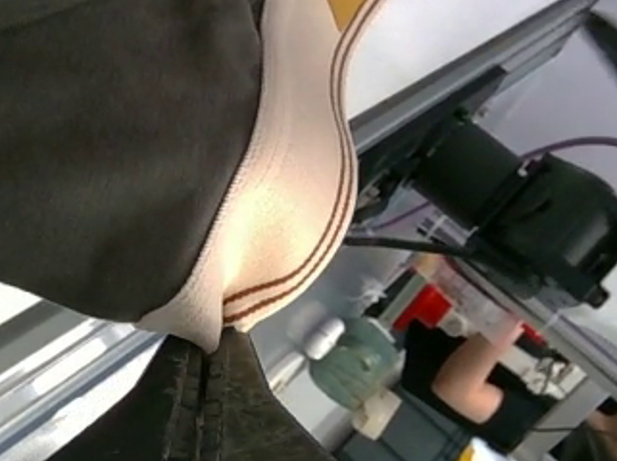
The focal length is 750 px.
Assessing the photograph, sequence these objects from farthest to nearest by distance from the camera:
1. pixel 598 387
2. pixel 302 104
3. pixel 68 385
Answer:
pixel 598 387 > pixel 68 385 > pixel 302 104

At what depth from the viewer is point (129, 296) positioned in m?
0.128

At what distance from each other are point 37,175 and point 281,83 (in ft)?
0.168

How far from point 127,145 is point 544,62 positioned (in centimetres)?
68.5

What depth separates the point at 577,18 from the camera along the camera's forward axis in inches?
27.63

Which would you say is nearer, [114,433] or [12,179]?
[114,433]

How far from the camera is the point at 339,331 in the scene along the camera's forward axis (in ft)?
2.578

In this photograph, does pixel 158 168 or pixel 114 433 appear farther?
pixel 158 168

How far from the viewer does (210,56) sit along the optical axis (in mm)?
138

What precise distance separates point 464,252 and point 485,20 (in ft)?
0.493

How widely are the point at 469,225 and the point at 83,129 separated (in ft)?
1.346

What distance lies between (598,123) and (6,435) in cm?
66.4

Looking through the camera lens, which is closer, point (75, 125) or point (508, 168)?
point (75, 125)

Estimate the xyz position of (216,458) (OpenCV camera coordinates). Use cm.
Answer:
(-1.0, 2.5, 8.0)

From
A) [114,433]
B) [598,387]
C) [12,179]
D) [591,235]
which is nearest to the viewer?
[114,433]

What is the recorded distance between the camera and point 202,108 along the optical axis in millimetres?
134

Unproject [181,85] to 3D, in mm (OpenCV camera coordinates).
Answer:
(-23, -26, 133)

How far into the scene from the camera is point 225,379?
0.108 meters

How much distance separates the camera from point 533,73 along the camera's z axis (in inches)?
29.35

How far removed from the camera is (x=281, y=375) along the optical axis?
0.758 meters

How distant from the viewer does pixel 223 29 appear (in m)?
0.142

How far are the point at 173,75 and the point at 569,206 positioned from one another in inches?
15.30

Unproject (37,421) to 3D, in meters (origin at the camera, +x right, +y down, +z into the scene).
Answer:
(-0.117, 0.082, 0.311)
